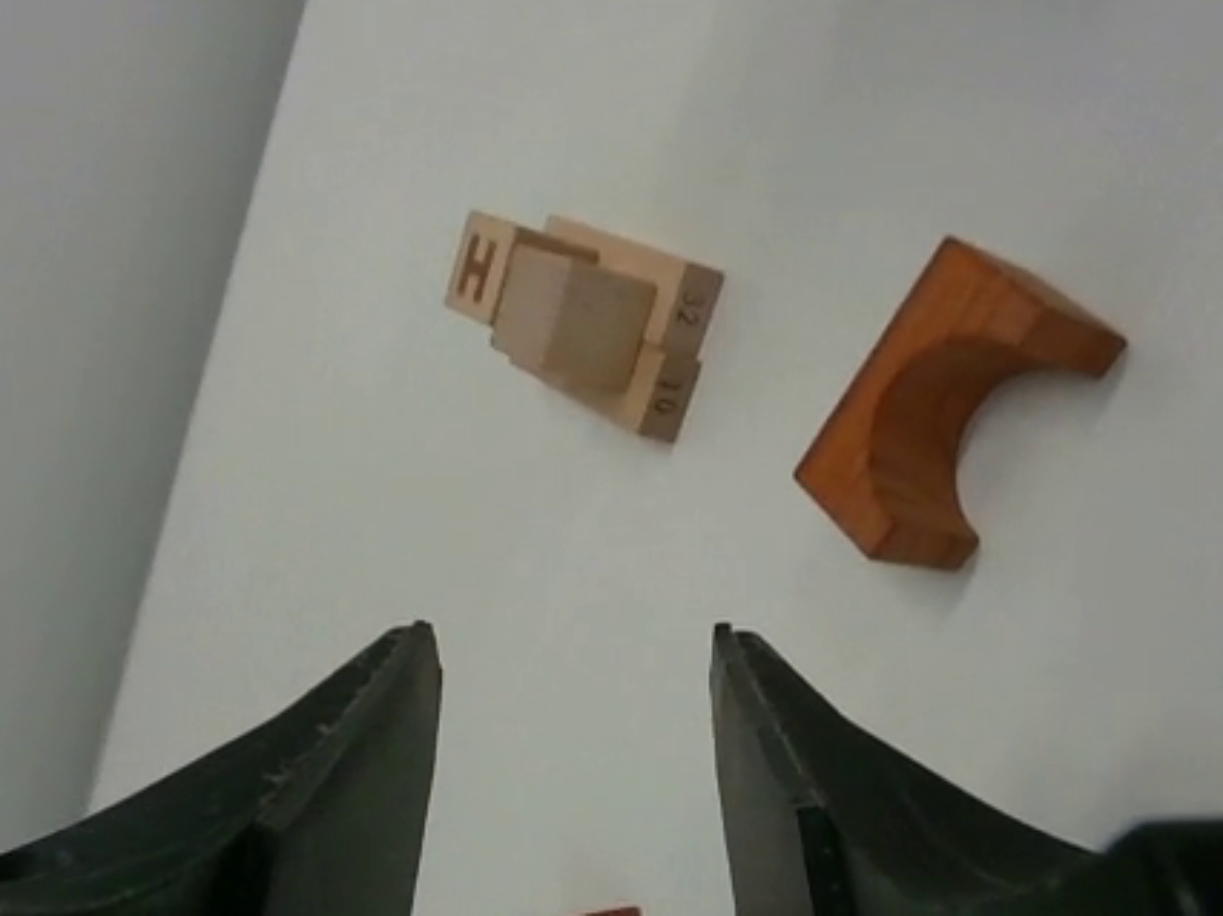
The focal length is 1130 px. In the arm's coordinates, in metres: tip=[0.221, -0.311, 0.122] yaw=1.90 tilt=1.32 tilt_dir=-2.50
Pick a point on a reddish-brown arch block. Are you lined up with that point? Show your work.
Reddish-brown arch block: at (974, 323)
Spot straight below the gripper: (1044, 708)
Error right in the picture ≈ 0.013 m (measured parallel to the ground, though from here the point appears left of the landing spot)
Error up in the picture ≈ 0.067 m
Picture right, in the arm's axes = (cos(yaw), sin(yaw)) = (cos(1.90), sin(1.90)) = (-0.323, 0.946)
Picture up, in the arm's axes = (-sin(yaw), cos(yaw)) = (-0.946, -0.323)
Move = error right · picture right + error up · picture up = 0.013 · (-0.323, 0.946) + 0.067 · (-0.946, -0.323) = (-0.068, -0.009) m
Goal = tip + move = (0.221, -0.311) + (-0.068, -0.009) = (0.153, -0.320) m
Distance to move = √((-0.068)² + (-0.009)²) = 0.069 m
Lined up (within 0.02 m)? 0.069 ≥ 0.02, so no
